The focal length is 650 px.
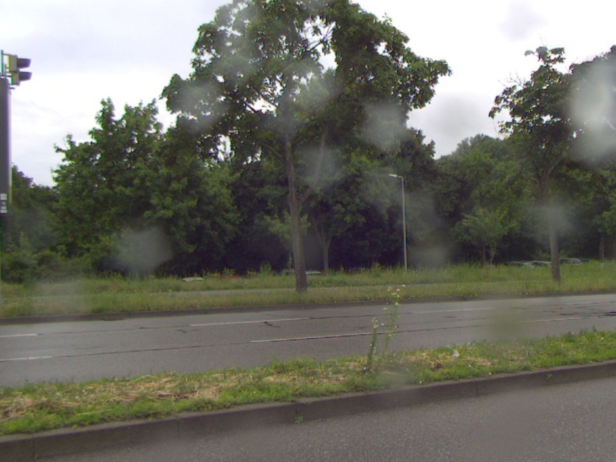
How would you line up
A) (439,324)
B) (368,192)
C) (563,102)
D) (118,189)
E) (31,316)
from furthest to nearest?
(368,192)
(118,189)
(563,102)
(31,316)
(439,324)

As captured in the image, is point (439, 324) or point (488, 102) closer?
point (439, 324)

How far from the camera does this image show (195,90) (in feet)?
62.3

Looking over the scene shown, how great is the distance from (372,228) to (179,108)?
27.4m

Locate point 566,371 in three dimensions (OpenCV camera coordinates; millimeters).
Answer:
(2871, 1491, 7026)

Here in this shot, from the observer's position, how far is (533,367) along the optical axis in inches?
268

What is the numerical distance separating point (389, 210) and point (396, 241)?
3.45 metres

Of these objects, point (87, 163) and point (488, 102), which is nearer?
point (488, 102)

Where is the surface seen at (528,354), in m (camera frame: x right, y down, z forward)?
(2.45, 1.31, 7.07)

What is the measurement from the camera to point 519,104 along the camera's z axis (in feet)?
83.6

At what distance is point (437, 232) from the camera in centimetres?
5095

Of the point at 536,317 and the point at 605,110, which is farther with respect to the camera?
the point at 605,110

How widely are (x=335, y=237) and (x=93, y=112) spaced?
1819cm

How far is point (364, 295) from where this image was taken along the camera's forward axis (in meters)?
20.3

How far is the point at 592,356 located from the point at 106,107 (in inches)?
1304

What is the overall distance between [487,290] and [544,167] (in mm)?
6915

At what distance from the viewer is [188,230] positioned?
135ft

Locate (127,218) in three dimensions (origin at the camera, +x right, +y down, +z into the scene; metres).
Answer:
(-10.44, -0.69, 38.15)

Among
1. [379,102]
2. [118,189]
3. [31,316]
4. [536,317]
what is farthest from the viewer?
[118,189]

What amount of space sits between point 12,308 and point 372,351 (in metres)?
11.6

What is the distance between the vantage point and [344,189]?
41448 millimetres

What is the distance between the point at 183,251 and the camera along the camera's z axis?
1648 inches

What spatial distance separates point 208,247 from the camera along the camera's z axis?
42.7 metres
